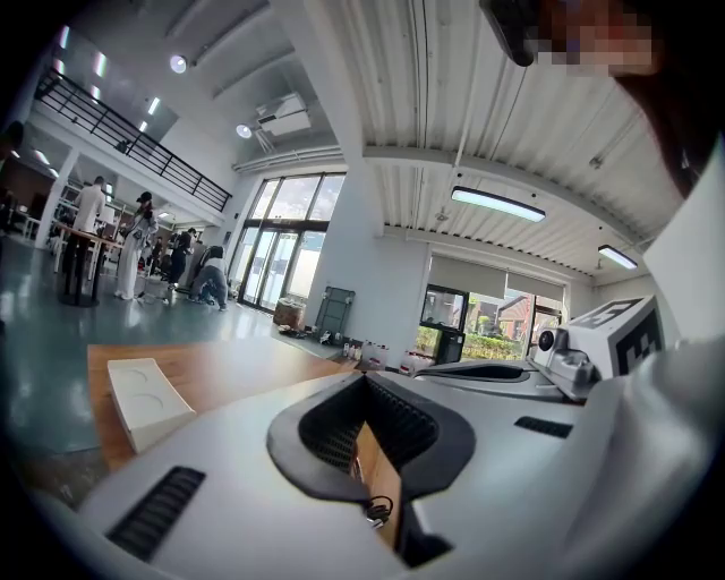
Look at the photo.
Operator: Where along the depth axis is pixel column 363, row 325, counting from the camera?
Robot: 3.44 meters
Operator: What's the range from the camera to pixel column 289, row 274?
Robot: 4.42 meters
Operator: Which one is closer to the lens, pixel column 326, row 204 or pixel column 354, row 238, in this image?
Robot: pixel column 354, row 238
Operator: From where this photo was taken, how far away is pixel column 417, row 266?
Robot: 3.45 meters
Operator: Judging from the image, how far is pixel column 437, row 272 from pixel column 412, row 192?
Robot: 1.85 meters
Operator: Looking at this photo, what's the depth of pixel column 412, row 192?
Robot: 2.36 meters
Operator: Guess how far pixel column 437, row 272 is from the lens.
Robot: 3.55 meters
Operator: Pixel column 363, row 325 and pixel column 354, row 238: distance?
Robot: 1.96 meters
